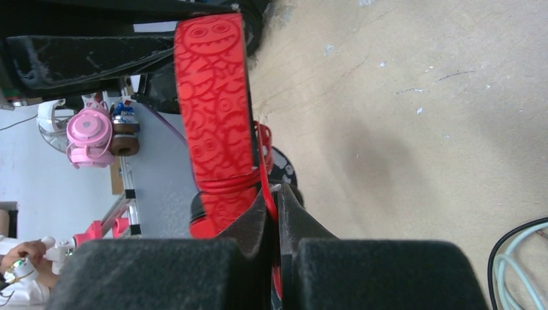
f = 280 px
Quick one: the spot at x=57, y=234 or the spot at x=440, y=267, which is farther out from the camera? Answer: the spot at x=57, y=234
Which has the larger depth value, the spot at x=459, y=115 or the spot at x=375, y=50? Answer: the spot at x=375, y=50
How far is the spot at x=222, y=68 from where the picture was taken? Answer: 0.140 m
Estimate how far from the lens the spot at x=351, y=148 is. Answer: 0.347 m
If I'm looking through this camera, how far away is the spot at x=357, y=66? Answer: 0.345 m
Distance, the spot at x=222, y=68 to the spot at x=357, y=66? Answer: 0.250 m
